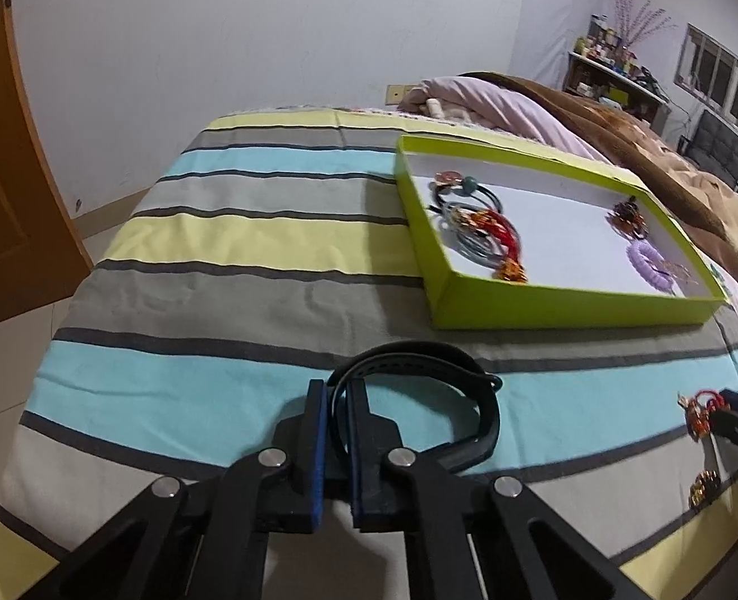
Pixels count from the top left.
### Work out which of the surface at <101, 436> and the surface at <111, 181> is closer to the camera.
The surface at <101, 436>

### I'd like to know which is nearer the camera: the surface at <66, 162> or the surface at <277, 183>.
The surface at <277, 183>

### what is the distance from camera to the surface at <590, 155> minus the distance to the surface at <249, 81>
-44.9 centimeters

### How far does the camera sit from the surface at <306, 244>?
18.6 centimeters

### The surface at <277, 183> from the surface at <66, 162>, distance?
106.7 centimeters

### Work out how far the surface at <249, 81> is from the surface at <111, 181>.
56.9 centimeters

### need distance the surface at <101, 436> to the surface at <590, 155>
67.6 centimeters

